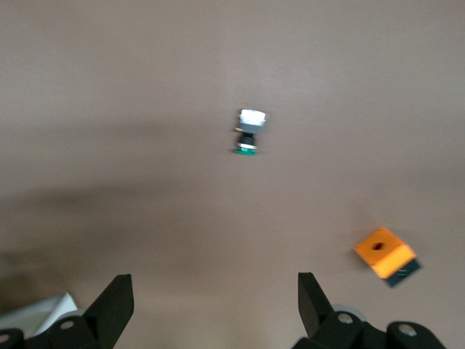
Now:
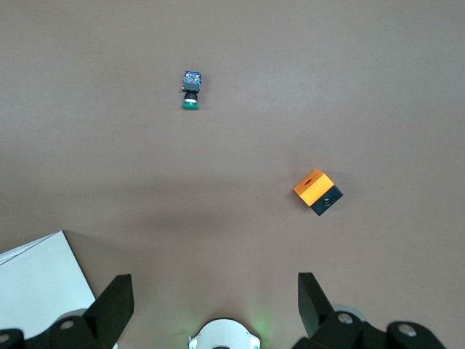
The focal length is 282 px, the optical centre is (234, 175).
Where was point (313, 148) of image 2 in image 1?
[382, 204]
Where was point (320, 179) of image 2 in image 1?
[399, 250]
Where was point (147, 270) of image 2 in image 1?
[175, 334]
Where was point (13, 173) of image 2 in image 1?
[3, 222]
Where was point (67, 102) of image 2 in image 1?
[79, 137]
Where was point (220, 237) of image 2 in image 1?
[264, 299]
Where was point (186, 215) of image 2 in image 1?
[226, 275]
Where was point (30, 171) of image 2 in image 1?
[28, 220]
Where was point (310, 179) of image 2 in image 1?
[381, 244]
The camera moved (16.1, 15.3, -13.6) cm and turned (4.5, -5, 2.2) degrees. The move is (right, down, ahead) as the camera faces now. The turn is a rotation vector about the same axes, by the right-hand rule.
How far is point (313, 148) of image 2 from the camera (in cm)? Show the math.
In image 1: (382, 204)
Lens distortion: small
Corrected for the turn = (382, 204) rotated by (-4.5, 5, -2.2) degrees = (418, 222)
Parallax in x = 418 - 313 = 105 px
Pixels from centre = 418 - 234 = 184 px
Depth = (focal length * move right - pixels from centre * move ahead) / parallax = (282 * 16.1 - 184 * (-13.6)) / 105 = (4540.2 - (-2502.4)) / 105 = 7042.6 / 105 = 67.1 cm
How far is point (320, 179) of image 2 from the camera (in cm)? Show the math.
In image 1: (399, 250)
Lens distortion: small
Corrected for the turn = (399, 250) rotated by (-4.5, 5, -2.2) degrees = (442, 272)
Parallax in x = 442 - 320 = 122 px
Pixels from centre = 442 - 234 = 208 px
Depth = (focal length * move right - pixels from centre * move ahead) / parallax = (282 * 16.1 - 208 * (-13.6)) / 122 = (4540.2 - (-2828.8)) / 122 = 7369 / 122 = 60.4 cm
